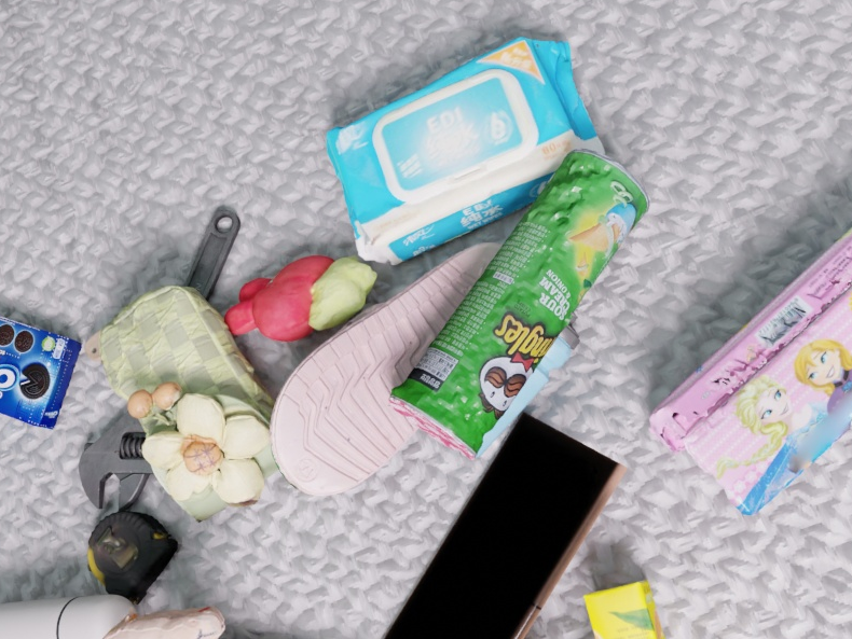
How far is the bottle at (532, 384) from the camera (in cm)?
73.0
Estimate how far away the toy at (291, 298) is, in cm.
78.3
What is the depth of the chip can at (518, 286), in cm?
68.4
